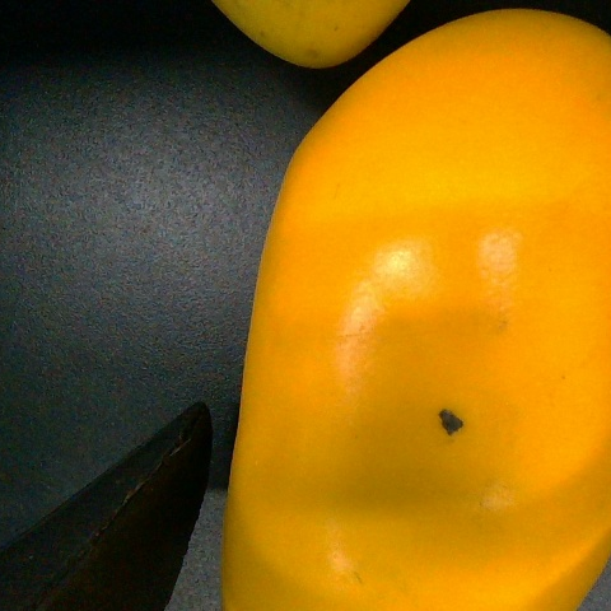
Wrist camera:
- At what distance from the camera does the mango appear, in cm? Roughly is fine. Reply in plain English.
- 6 cm.
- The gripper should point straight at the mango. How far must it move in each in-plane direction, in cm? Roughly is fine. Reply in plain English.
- The offset is 0 cm right and 4 cm up.
